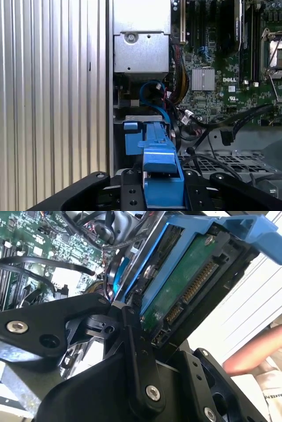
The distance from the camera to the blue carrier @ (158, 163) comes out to 0.105 m.
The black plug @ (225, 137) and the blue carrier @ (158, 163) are 0.085 m apart.
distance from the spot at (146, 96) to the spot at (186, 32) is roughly 0.160 m
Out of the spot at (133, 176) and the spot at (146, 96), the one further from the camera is the spot at (146, 96).
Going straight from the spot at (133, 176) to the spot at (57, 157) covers 0.316 m.
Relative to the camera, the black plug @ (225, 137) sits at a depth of 0.157 m.
